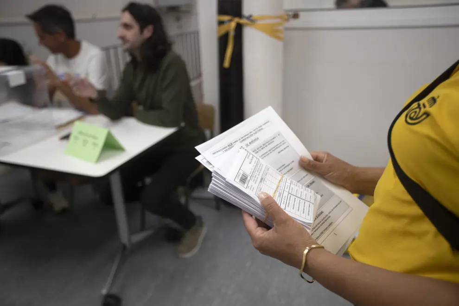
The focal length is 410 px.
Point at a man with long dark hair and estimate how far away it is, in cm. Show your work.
Pixel: (156, 108)
Endpoints: (132, 3), (186, 257)
Span in the image = √((186 − 132)² + (257 − 3)²) = 260 px
Physical span ≈ 140.6 cm
Depth = focal length × physical span ÷ span in the image = 410 × 140.6 ÷ 260 = 221.7 cm
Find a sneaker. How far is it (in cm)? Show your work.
Pixel: (192, 239)
Endpoints: (182, 258), (203, 221)
Span in the image = √((203 − 182)² + (258 − 221)²) = 43 px
Physical span ≈ 24.0 cm
Depth = focal length × physical span ÷ span in the image = 410 × 24.0 ÷ 43 = 228.8 cm
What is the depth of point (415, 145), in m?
1.044
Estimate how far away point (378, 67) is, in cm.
234.1
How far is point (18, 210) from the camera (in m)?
2.729
